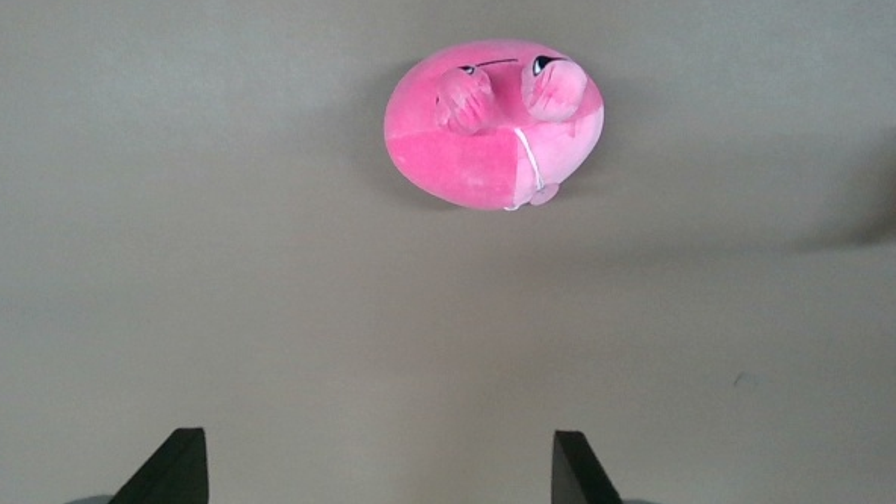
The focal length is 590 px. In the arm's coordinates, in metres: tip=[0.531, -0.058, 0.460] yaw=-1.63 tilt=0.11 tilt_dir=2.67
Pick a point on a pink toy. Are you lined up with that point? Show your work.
Pink toy: pixel (491, 120)
Going straight down, the gripper lands at: (425, 221)
Error right in the image ≈ 0.056 m
Error up in the image ≈ 0.100 m
Image right, in the arm's axes = (cos(yaw), sin(yaw)) = (cos(-1.63), sin(-1.63)) = (-0.059, -0.998)
Image up, in the arm's axes = (-sin(yaw), cos(yaw)) = (0.998, -0.059)
Move = error right * image right + error up * image up = 0.056 * (-0.059, -0.998) + 0.100 * (0.998, -0.059) = (0.096, -0.062) m
New position = tip + move = (0.531, -0.058) + (0.096, -0.062) = (0.627, -0.120) m
Length of the move = sqrt(0.096^2 + (-0.062)^2) = 0.114 m
Lined up (within 0.02 m)? 0.114 >= 0.02, so no
